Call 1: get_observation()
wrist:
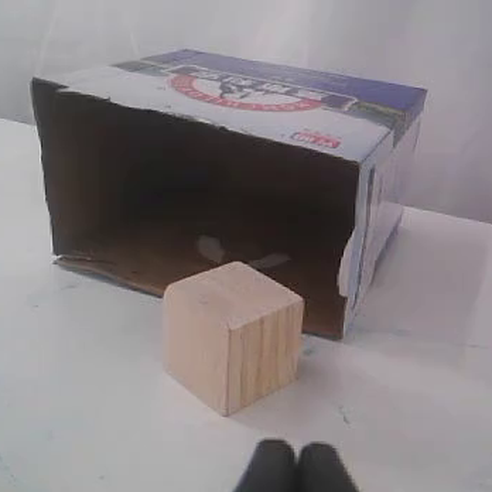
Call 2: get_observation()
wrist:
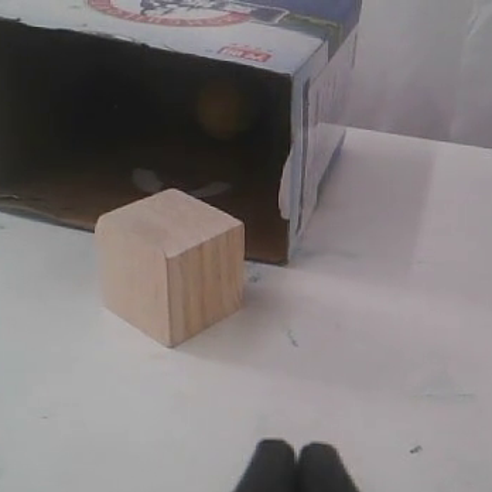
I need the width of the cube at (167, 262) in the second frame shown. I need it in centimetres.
About 8.4cm.
